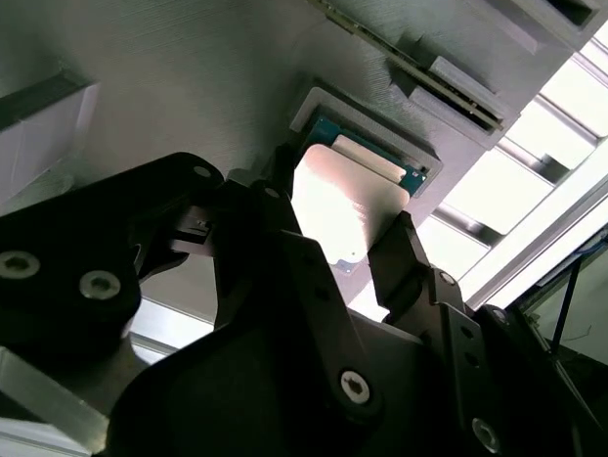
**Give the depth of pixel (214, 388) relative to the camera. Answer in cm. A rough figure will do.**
approx. 6 cm

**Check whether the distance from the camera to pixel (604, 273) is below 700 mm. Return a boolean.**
false

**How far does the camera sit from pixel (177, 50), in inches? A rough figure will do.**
approx. 5 in

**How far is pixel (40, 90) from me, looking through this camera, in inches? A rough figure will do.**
approx. 5 in

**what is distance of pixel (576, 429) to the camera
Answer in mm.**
approx. 79 mm

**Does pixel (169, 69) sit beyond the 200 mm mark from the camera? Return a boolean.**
false

